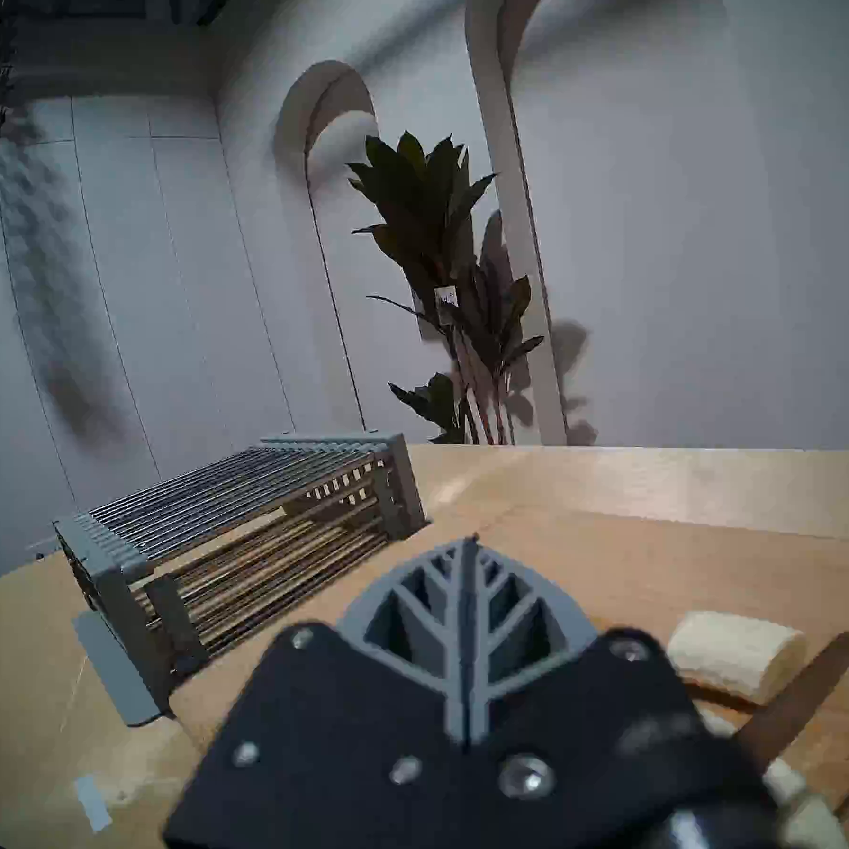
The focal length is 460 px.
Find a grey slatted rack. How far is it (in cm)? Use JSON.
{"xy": [339, 507], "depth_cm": 34.4}
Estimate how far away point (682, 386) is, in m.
1.492
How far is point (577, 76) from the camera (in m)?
1.388
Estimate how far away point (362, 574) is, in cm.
30.4
